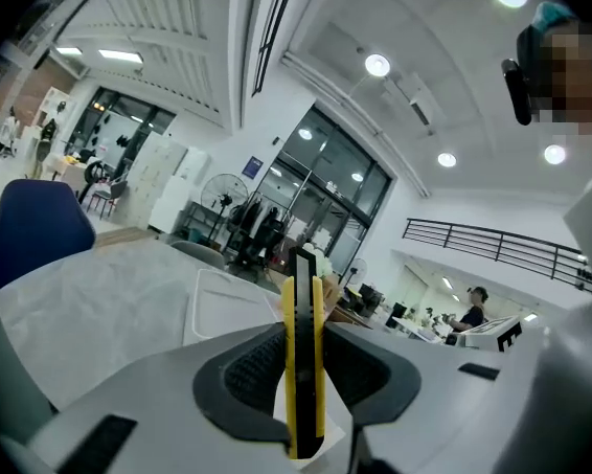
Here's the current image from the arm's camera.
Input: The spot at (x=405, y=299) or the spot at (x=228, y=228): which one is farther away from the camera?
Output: spot at (x=405, y=299)
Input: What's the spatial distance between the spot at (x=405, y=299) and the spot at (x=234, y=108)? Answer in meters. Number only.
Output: 7.5
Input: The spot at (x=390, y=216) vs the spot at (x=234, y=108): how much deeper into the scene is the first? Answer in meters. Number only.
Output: 2.3
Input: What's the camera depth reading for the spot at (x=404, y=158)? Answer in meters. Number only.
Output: 3.8
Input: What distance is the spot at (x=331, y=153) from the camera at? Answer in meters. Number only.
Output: 4.0
